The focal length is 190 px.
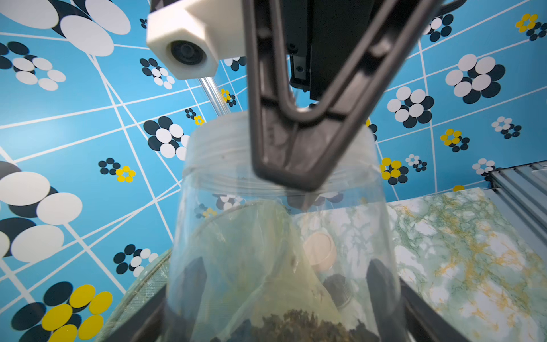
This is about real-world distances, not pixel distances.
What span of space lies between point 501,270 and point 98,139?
83.6 centimetres

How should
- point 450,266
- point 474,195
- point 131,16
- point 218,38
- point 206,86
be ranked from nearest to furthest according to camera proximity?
point 218,38 < point 450,266 < point 474,195 < point 131,16 < point 206,86

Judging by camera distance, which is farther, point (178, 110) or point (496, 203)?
point (178, 110)

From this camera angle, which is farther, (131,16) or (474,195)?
(131,16)

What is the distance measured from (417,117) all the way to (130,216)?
0.76 metres

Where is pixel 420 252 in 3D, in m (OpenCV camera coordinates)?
(0.313, 0.197, 0.436)

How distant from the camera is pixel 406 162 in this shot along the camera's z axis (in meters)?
0.59

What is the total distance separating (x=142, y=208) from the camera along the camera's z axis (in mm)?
460

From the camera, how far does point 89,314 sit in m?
0.35

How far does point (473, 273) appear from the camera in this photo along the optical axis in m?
0.36

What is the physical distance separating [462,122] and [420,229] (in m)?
0.28

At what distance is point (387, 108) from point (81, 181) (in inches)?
29.30

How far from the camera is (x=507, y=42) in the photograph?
0.41m

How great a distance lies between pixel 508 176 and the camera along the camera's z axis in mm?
481

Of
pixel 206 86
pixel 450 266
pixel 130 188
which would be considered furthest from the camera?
pixel 206 86

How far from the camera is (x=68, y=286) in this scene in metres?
0.34

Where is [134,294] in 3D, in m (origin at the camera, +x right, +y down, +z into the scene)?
(-0.216, 0.183, 0.278)

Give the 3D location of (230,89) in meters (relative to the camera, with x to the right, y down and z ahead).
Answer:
(-0.196, -0.251, 0.715)

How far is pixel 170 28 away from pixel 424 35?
57.5 centimetres

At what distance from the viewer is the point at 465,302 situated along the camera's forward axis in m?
0.33

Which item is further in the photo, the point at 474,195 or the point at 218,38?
the point at 474,195

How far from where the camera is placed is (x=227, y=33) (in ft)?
0.38

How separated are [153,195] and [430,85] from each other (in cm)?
75.7
